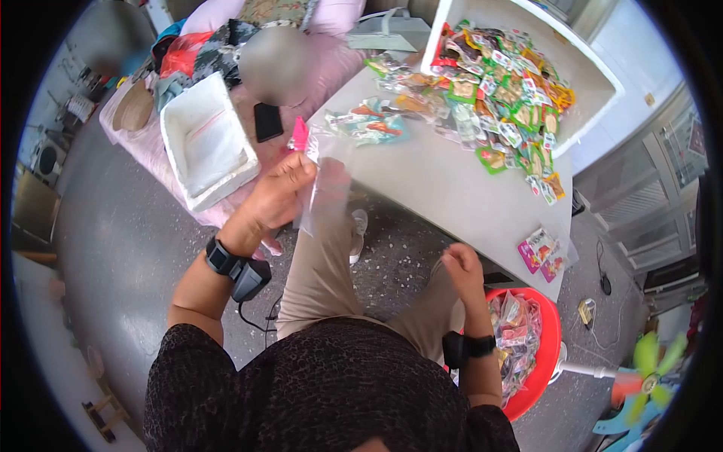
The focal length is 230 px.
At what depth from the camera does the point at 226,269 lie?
0.255 m

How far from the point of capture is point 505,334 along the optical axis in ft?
2.356

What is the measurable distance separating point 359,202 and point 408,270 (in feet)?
1.104

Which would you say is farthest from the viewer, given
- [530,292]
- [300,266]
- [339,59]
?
[530,292]

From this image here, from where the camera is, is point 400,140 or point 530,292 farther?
point 530,292

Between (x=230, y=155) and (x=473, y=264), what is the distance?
56.5 centimetres

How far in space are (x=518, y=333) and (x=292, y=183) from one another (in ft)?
3.235

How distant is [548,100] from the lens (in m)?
0.457

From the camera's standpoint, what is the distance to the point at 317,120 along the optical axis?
505mm

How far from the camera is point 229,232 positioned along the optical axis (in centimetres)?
24.8

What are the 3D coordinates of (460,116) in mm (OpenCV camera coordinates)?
(252, -284, 507)

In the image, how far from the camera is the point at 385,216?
0.948m

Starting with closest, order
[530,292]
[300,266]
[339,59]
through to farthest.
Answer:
[300,266]
[339,59]
[530,292]

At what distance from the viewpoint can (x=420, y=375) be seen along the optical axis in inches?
9.16

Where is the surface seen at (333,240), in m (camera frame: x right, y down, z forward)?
(-0.062, 0.029, 0.474)

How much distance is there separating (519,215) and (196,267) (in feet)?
2.156

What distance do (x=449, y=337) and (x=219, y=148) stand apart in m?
0.664

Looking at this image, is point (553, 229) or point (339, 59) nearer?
point (553, 229)

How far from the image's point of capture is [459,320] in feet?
1.415

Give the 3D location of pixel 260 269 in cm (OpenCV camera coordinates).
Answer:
(-12.5, 5.2, 25.9)

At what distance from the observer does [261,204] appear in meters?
0.234

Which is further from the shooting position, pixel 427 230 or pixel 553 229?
pixel 427 230

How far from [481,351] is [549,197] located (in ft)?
1.562
